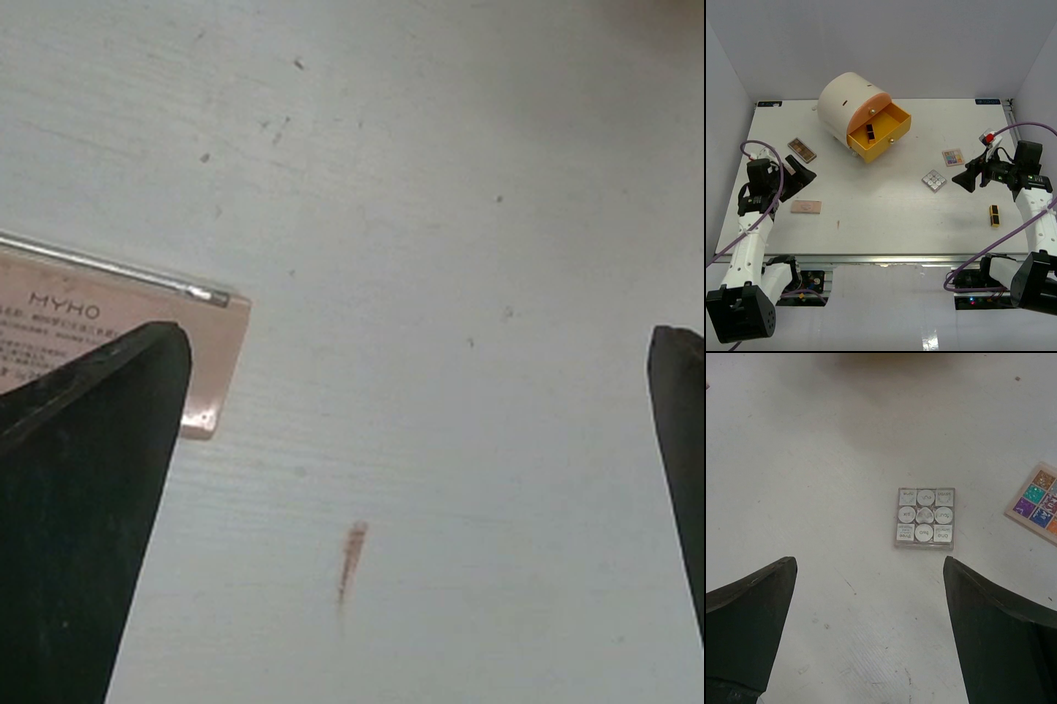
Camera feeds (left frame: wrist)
Operator: From the fingertips, how far forward (along the gripper axis) is the flat pinkish-tan palette near (22, 308)? (Unit: inches)
Robot: 2.0
Operator: With respect to the gripper, is the flat pinkish-tan palette near (22, 308) located on the left or on the right?
Robot: left
